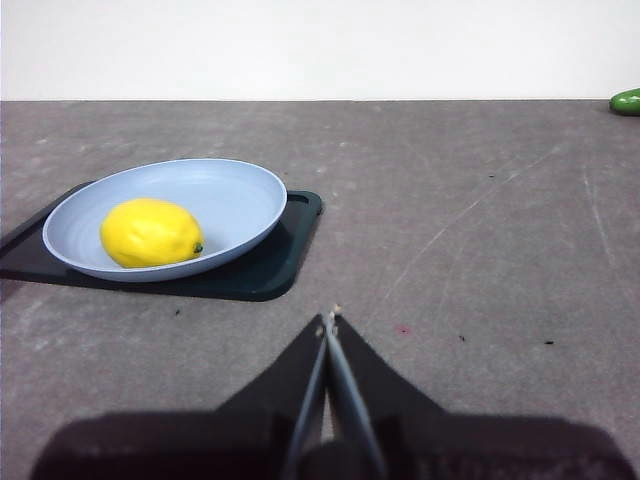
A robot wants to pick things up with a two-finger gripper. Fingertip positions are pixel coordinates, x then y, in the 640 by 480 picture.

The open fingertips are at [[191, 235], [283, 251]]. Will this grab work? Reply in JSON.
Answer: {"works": true}

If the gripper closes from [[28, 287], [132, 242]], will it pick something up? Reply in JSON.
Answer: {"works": true}

